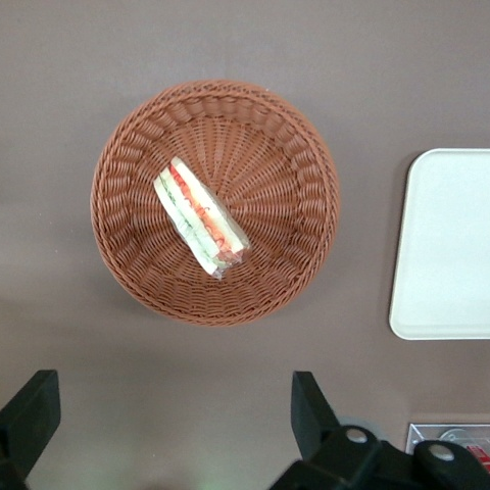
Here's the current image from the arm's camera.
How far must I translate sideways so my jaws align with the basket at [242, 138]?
right: 5.6 centimetres
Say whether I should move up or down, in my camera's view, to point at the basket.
up
